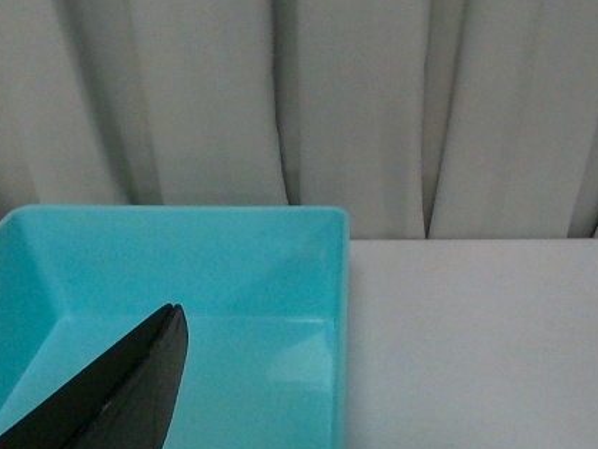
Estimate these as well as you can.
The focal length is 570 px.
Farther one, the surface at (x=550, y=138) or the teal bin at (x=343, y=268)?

The surface at (x=550, y=138) is deeper.

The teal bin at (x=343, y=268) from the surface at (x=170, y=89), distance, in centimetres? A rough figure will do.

Approximately 21cm.

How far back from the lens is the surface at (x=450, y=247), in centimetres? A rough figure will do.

Roughly 53cm from the viewpoint.

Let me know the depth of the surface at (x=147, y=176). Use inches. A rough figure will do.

Its depth is about 21in.

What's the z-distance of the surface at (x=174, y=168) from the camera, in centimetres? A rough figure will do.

50cm or so.

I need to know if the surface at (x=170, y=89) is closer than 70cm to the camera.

Yes

